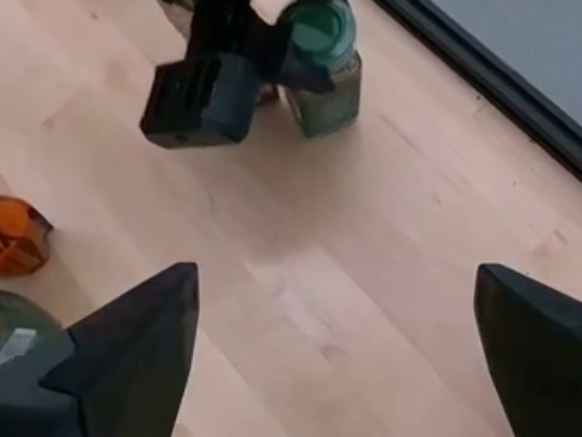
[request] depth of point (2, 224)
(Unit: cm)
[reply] about 34.0 cm
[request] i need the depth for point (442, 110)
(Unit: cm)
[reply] about 38.8 cm
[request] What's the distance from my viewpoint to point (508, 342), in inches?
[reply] about 3.7 in
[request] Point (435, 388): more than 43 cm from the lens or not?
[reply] no
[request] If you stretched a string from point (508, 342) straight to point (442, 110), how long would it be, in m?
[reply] about 0.318 m
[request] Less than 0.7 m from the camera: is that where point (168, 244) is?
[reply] yes
